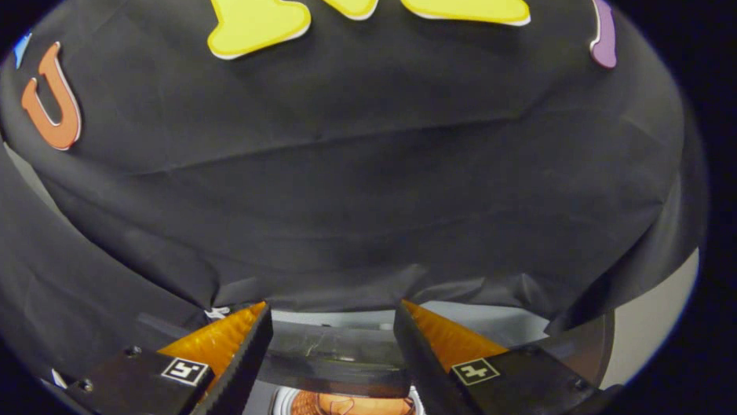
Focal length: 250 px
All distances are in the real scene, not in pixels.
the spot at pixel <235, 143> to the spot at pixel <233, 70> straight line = 5.6 in.
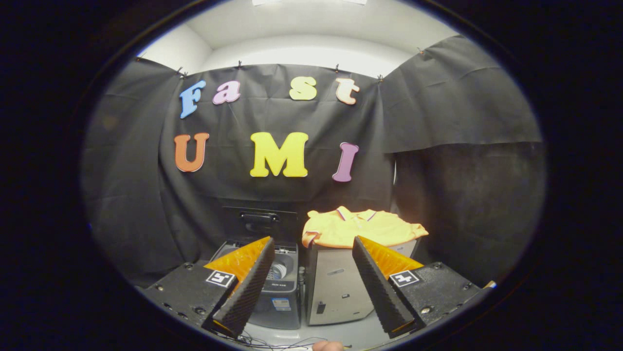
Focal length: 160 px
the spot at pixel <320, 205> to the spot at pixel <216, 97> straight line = 45.2 in.
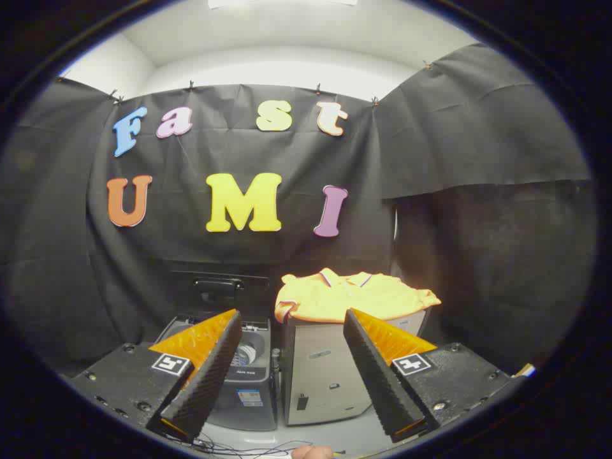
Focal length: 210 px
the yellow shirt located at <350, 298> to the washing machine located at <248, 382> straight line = 16.2 in.
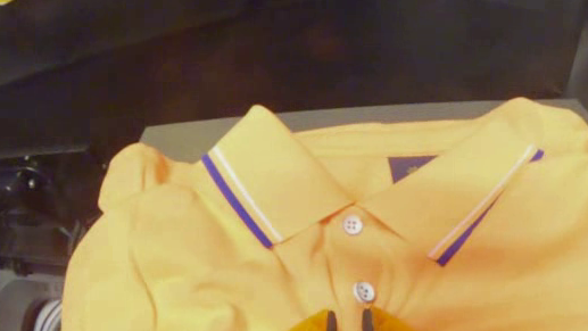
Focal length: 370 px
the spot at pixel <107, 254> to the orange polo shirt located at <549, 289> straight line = 8.7 in.
